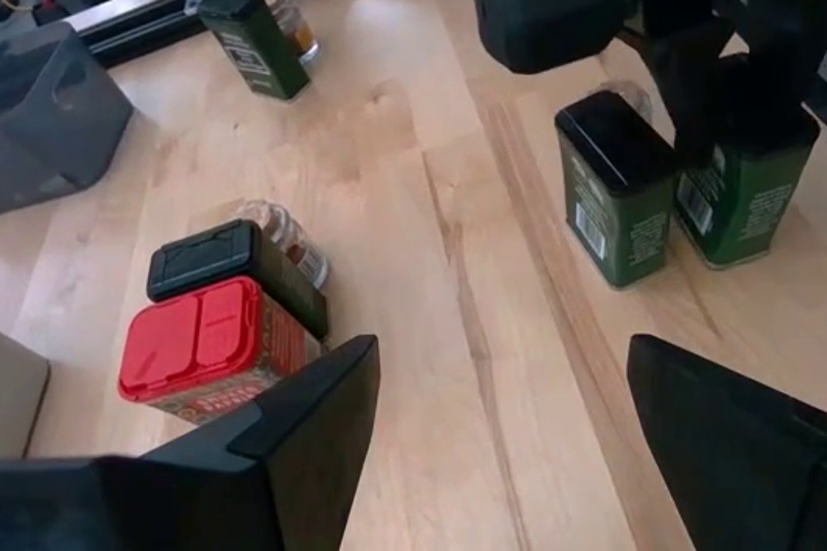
How far past the fingertips, in the pointing direction, is the red box @ <217, 341>?
A: 169 millimetres
B: 92 millimetres
Answer: B: 92 millimetres
How much left-right adjustment before the fingers are lined up with the red box @ <217, 341>?
A: right 110 millimetres
B: left 110 millimetres
Answer: B: left 110 millimetres
